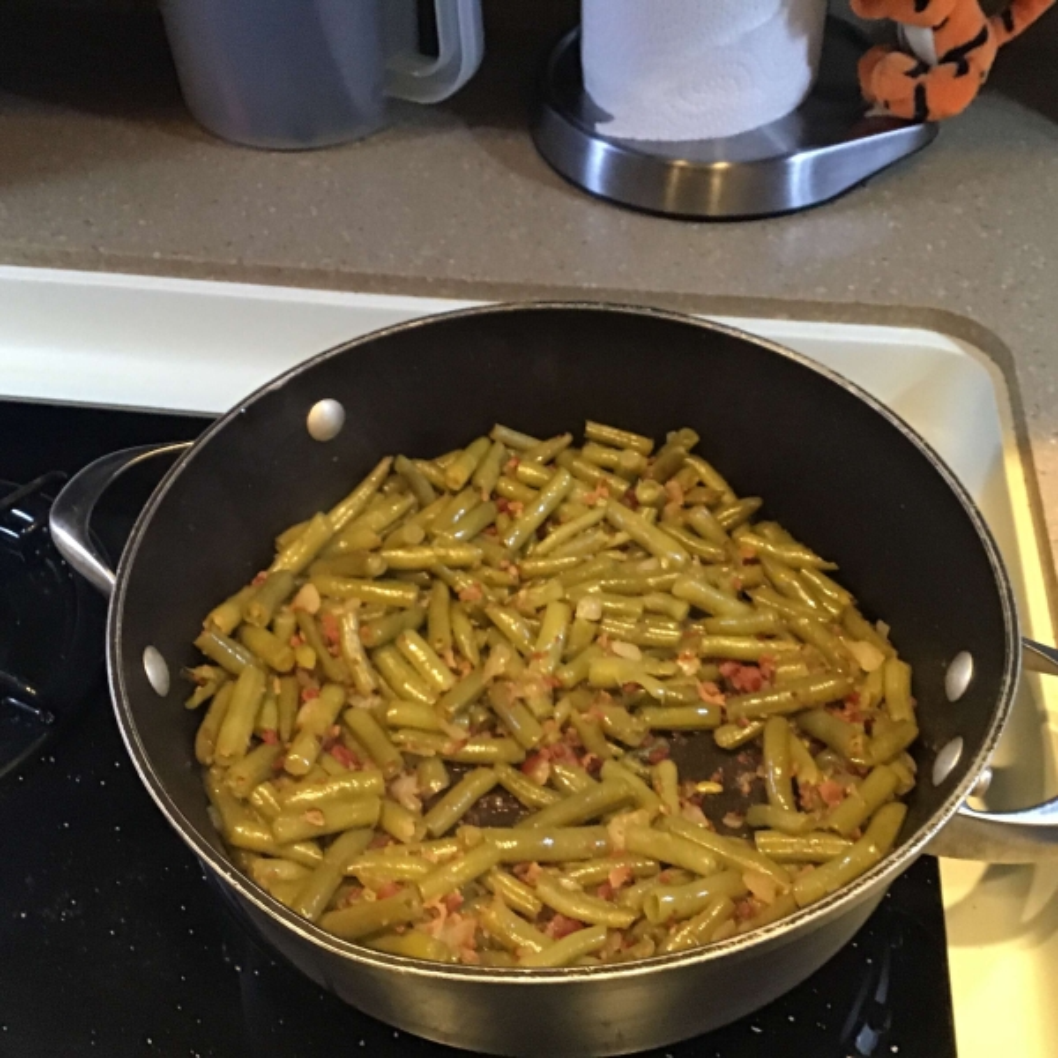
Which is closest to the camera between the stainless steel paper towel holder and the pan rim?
The pan rim.
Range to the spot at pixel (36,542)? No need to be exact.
Approx. 0.76 m.
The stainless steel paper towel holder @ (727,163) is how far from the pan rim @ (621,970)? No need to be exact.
Approx. 0.39 m.
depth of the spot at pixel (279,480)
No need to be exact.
Approx. 0.76 m.
